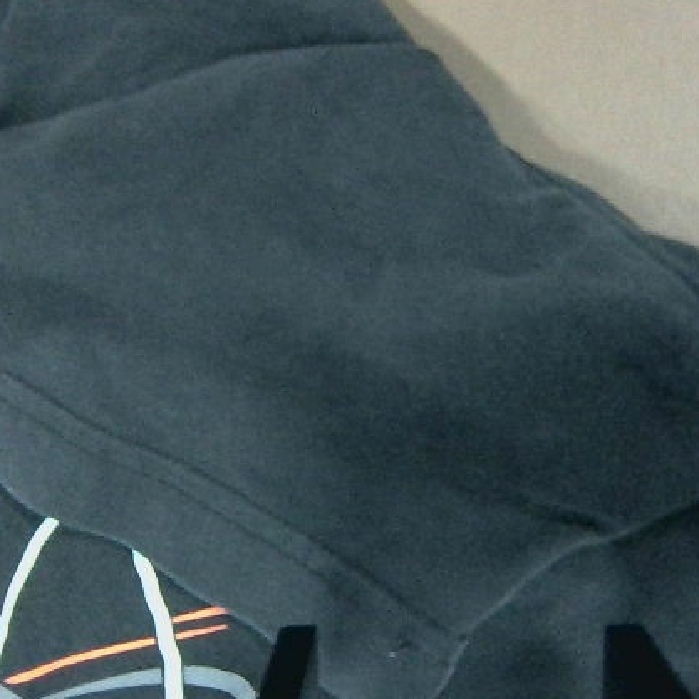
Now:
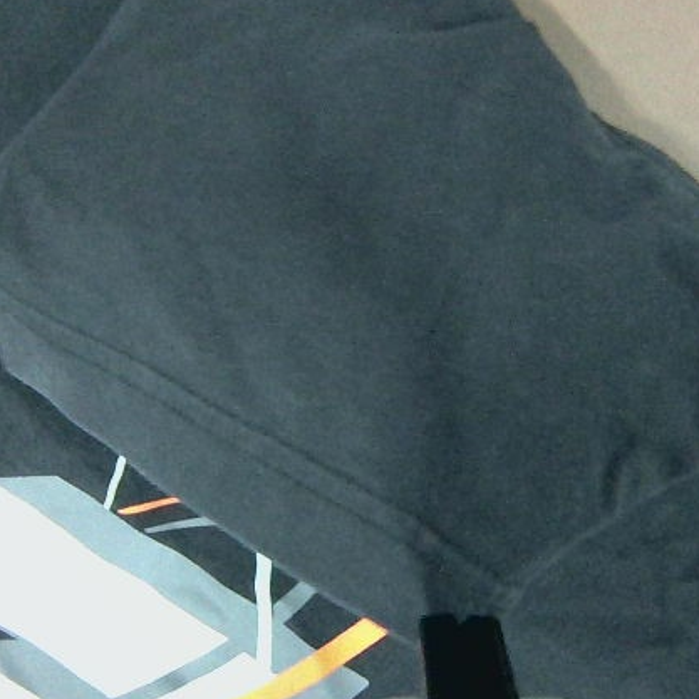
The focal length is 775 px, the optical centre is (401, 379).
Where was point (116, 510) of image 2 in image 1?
[3, 679]
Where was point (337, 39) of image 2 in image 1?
[204, 97]
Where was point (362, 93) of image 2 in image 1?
[237, 155]
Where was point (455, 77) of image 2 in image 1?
[343, 127]
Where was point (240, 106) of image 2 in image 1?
[96, 186]
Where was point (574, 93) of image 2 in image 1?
[485, 130]
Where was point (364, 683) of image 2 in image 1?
out of view
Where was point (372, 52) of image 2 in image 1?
[245, 108]
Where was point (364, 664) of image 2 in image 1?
out of view
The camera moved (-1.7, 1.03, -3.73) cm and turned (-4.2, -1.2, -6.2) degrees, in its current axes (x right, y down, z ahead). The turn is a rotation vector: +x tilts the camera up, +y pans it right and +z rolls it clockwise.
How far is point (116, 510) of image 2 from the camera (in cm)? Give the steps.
In image 1: (3, 679)
Lens distortion: small
With the camera's turn undone = (3, 679) rotated by (4.2, 1.2, 6.2) degrees = (6, 571)
Disparity in x = 6 − 116 = -110 px
Pixels from centre = 6 − 401 = -395 px
Depth = (focal length × move right − pixels from centre × move ahead) ÷ disparity = (775 × (-1.7) − (-395) × (-3.73)) ÷ (-110) = (-1317.5 − 1473.35) ÷ (-110) = -2790.85 ÷ (-110) = 25.4 cm
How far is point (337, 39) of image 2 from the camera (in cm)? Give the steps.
In image 1: (204, 97)
Lens distortion: small
With the camera's turn undone = (204, 97) rotated by (4.2, 1.2, 6.2) degrees = (251, 13)
Disparity in x = 251 − 337 = -86 px
Pixels from centre = 251 − 401 = -150 px
Depth = (focal length × move right − pixels from centre × move ahead) ÷ disparity = (775 × (-1.7) − (-150) × (-3.73)) ÷ (-86) = (-1317.5 − 559.5) ÷ (-86) = -1877 ÷ (-86) = 21.8 cm
